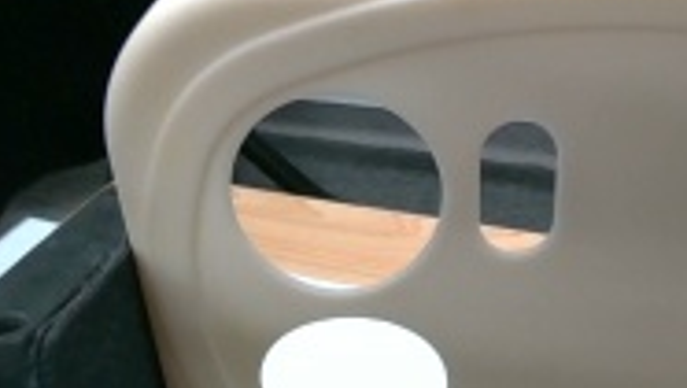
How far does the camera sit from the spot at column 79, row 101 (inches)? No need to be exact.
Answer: Roughly 66 in
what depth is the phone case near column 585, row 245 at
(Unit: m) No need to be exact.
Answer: Roughly 0.07 m
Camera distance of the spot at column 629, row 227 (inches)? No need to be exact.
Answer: Roughly 3 in
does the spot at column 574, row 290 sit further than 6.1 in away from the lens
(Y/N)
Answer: N
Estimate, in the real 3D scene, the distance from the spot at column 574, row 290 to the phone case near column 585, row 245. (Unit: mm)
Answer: Roughly 5 mm
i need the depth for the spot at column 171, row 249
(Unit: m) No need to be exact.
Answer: Roughly 0.08 m
